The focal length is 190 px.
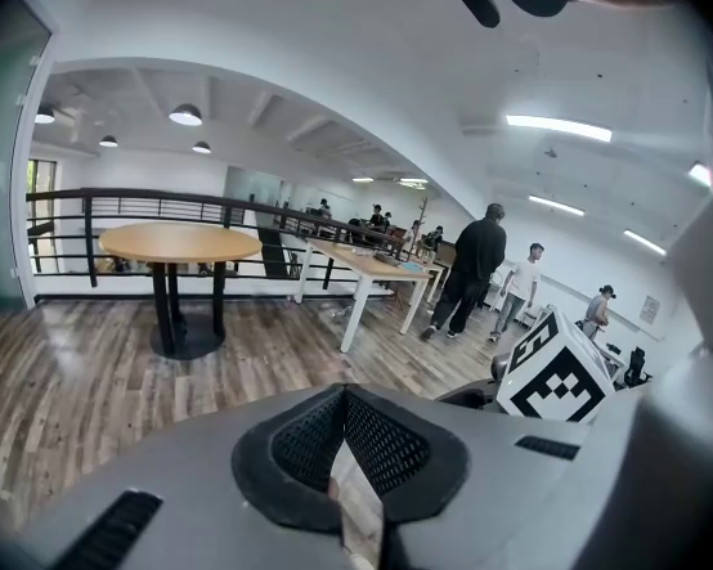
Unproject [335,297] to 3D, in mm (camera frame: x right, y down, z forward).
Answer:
(-283, 173, 2586)

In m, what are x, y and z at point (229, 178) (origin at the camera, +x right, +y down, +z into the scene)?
(-4.249, -3.686, 5.382)

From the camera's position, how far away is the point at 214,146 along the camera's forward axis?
4.373m

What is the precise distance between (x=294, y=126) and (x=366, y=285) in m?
5.740

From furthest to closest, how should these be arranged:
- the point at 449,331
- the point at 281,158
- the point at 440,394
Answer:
the point at 281,158 > the point at 449,331 > the point at 440,394

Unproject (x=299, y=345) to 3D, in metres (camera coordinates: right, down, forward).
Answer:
(-0.460, 0.492, 1.491)

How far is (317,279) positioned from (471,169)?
4.300 meters

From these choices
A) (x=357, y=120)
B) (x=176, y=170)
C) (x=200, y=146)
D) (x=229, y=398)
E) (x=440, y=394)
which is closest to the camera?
(x=229, y=398)

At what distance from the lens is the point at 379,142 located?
7.011ft

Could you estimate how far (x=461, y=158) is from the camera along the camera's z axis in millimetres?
3424

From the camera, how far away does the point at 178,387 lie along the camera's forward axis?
2.445 ft

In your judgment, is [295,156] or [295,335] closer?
[295,335]

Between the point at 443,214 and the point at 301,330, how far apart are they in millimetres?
5956

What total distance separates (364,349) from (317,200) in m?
5.796

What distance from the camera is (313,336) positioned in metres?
1.669

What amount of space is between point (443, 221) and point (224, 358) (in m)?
6.539

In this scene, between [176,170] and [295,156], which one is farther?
[295,156]

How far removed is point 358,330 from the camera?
202.3 cm

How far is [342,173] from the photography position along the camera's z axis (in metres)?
6.425

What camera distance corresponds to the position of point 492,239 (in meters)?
2.143

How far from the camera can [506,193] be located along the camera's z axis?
177.53 inches

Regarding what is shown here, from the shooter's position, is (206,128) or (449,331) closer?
(449,331)

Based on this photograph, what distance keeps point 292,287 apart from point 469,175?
4.419 m
